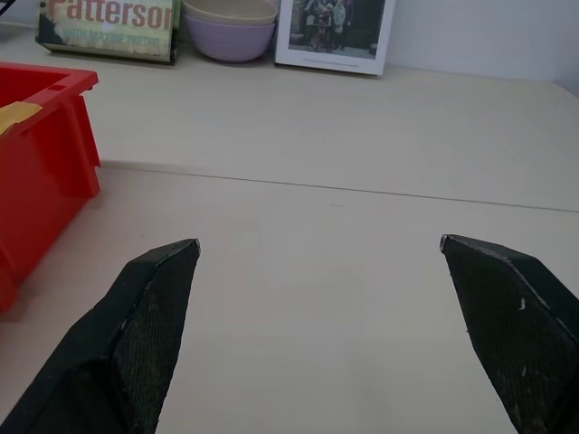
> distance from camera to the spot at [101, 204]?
9.9 inches.
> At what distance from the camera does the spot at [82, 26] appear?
17.6 inches.
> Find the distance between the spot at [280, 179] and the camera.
11.8 inches.
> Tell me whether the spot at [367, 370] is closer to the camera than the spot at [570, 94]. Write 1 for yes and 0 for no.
1
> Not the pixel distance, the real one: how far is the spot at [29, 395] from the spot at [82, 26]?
20.7 inches.
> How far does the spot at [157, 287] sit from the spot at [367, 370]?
4.9 inches.
